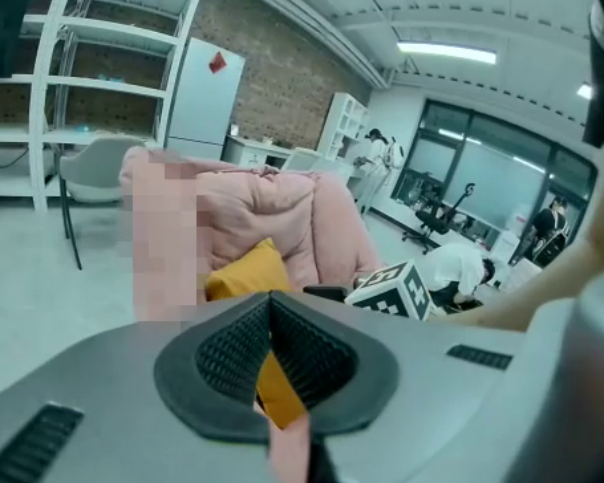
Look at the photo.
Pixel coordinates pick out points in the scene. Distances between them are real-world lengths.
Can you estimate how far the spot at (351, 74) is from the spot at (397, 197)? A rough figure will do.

about 2.5m

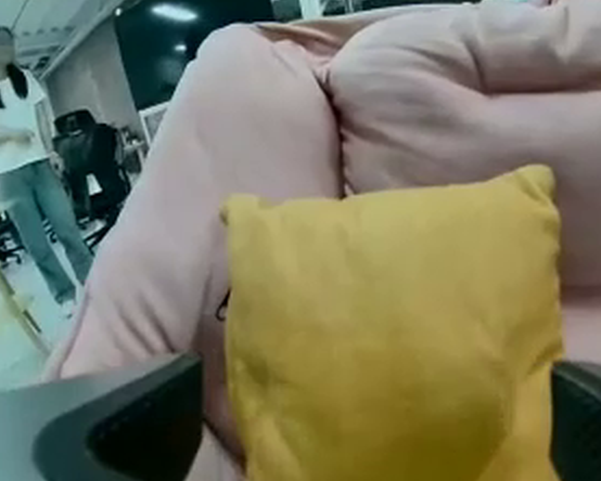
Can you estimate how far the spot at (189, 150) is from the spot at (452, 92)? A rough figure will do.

about 0.2m

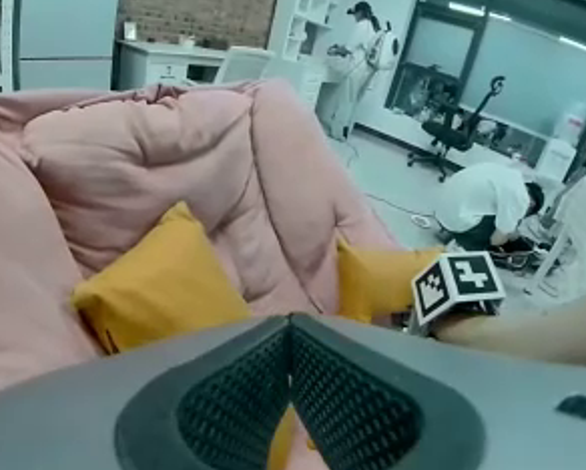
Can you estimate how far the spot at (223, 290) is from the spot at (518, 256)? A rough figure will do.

about 2.2m

